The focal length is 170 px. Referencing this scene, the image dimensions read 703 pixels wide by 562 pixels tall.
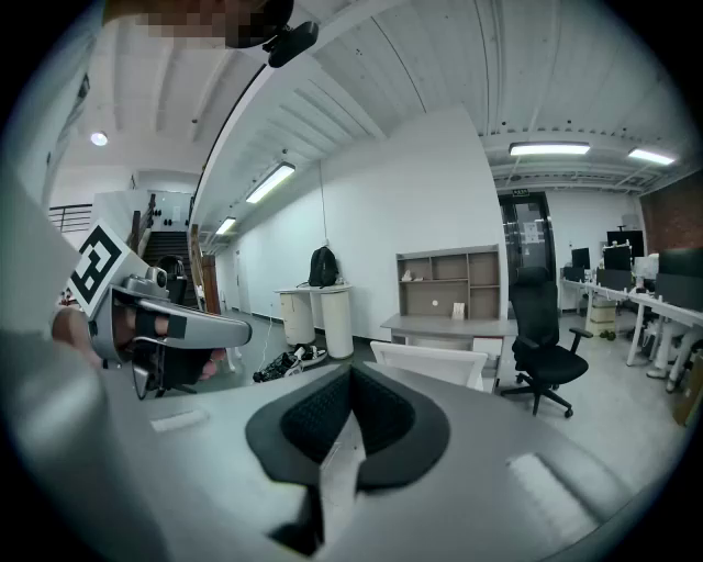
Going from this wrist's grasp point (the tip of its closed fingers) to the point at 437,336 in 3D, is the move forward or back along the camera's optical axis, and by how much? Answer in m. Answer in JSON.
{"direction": "forward", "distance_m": 0.960}

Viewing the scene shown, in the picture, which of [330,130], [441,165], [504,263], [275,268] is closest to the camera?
[504,263]

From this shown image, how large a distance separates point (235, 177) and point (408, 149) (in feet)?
8.306

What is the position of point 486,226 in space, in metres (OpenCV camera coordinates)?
(1.139, -0.467, 1.139)

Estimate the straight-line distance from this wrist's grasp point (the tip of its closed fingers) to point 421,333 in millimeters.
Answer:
1195

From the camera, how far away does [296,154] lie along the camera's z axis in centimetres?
193.7

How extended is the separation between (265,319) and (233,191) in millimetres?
2670

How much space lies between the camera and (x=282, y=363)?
1410mm

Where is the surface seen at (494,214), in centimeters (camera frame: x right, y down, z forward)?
(120.9, -56.8, 108.2)

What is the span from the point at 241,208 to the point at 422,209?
368.3cm

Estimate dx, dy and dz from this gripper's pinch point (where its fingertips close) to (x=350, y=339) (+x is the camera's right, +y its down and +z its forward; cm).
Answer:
(-0.1, 56.0, 158.1)

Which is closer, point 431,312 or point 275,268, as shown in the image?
point 431,312

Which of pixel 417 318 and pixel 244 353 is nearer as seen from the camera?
pixel 417 318

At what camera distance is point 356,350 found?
1.781 meters

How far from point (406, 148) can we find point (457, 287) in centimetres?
150.0

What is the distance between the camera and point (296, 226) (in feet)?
8.241

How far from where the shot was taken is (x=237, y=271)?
4.255 meters

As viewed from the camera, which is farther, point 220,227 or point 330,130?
point 220,227

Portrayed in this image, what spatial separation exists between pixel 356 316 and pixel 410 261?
2.996 feet

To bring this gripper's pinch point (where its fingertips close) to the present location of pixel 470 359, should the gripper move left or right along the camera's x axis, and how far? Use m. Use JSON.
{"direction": "right", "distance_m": 0.418}

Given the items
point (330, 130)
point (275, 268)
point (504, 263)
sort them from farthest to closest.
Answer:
point (275, 268), point (330, 130), point (504, 263)

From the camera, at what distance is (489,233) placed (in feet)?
3.710

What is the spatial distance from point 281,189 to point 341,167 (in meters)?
1.414

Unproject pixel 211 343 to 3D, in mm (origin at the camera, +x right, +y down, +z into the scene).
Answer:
(-119, 52, 111)

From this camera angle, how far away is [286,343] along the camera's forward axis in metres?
2.079

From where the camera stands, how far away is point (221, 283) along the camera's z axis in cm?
509.5

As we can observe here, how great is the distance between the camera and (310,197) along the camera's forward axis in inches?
89.68
